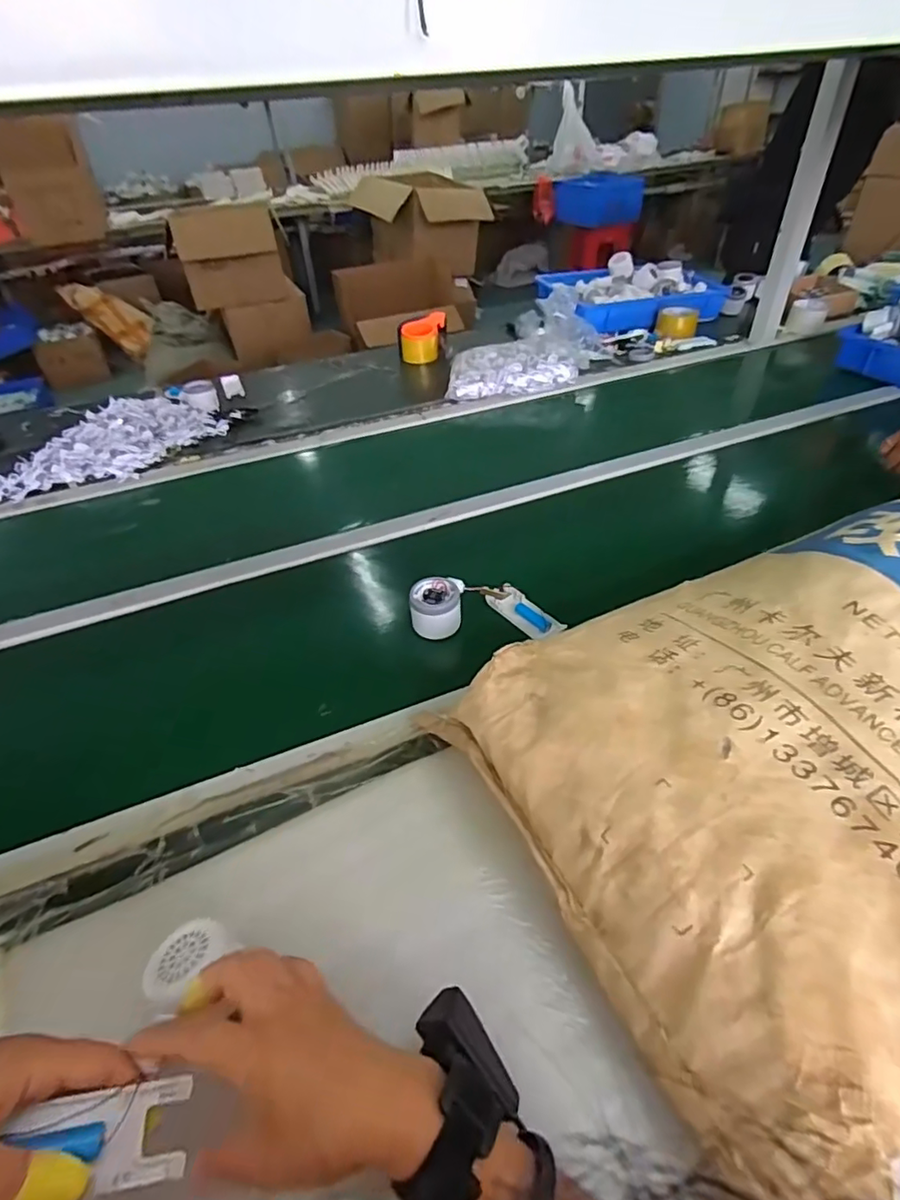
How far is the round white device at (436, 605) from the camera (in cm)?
68.1
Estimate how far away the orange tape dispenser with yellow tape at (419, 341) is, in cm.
139.2
